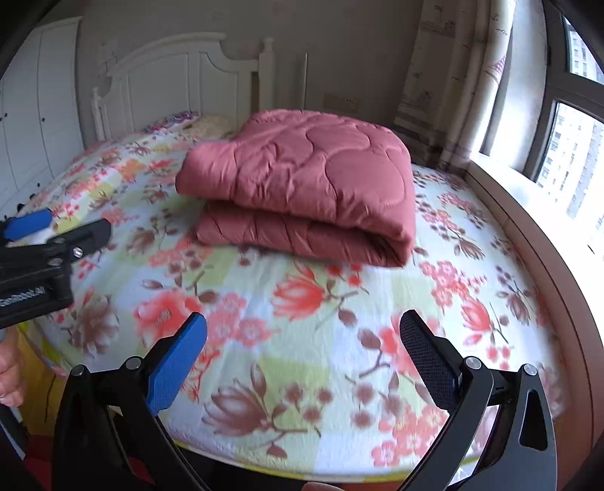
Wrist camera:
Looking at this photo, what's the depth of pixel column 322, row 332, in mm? Roughly 202mm.
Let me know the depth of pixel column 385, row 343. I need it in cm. The camera is 19.5cm from pixel column 385, row 343.
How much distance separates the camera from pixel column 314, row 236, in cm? Somewhere near 23.4cm.
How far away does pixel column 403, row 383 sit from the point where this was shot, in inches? About 6.5in from the camera.
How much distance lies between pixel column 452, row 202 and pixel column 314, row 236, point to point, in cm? Looks like 36.8cm.
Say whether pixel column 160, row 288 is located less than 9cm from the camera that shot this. No
